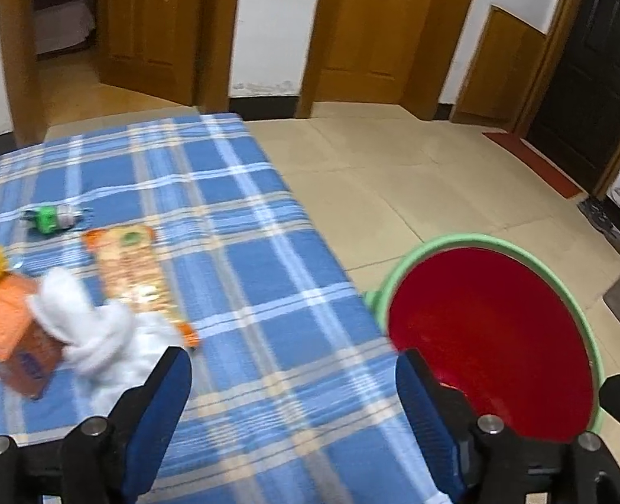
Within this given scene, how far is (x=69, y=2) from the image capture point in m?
2.050

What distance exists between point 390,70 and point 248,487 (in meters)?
2.323

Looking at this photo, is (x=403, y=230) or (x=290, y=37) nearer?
(x=403, y=230)

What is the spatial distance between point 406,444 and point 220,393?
10.6 centimetres

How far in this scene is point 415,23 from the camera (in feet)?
6.024

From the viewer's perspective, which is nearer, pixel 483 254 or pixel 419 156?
pixel 483 254

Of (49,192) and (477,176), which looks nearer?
(49,192)

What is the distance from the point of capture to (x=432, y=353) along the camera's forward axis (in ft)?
1.505

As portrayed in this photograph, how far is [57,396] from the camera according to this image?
0.153 m

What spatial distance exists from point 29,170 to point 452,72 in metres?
2.303

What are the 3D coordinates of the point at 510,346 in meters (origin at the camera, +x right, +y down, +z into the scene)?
(0.246, 0.114, 0.384)

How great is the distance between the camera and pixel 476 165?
6.009 ft

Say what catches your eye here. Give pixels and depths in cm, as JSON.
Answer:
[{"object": "blue plaid tablecloth", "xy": [243, 341], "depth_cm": 20.6}, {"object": "long snack wrapper", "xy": [134, 276], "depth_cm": 19.7}, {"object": "orange packet", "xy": [7, 335], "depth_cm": 12.6}]

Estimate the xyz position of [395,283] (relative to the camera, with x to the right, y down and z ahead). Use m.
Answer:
(0.072, 0.026, 0.299)

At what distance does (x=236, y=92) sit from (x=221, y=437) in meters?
1.608

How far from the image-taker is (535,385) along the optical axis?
1.123ft

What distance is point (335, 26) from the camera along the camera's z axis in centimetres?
166.4

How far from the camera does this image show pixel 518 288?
35.3 centimetres
